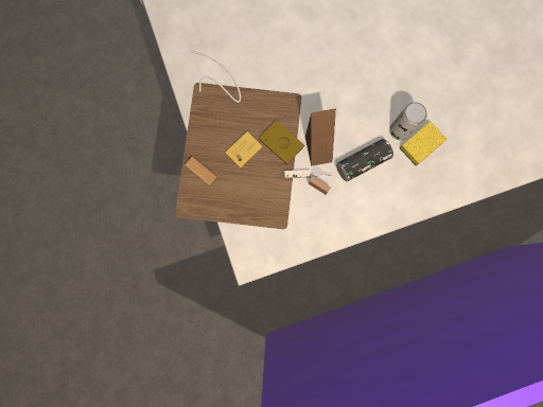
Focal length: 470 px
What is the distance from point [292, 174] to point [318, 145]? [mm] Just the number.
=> 101
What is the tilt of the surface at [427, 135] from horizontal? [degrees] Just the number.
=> 0
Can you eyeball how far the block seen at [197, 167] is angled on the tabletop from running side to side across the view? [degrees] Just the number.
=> 40
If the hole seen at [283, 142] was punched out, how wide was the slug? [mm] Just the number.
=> 30
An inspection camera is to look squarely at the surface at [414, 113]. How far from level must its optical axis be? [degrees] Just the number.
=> 90
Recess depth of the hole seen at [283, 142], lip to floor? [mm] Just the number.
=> 9
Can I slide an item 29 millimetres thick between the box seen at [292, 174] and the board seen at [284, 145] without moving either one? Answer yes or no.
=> No.
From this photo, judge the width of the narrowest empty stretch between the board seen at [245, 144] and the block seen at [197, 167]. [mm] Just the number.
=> 58
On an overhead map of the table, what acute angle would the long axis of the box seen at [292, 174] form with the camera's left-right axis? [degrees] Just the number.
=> 3
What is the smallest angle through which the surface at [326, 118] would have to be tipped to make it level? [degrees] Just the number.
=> 66
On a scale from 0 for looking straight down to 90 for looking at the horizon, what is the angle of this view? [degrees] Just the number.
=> 8
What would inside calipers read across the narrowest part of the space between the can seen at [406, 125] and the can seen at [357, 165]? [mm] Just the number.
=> 30
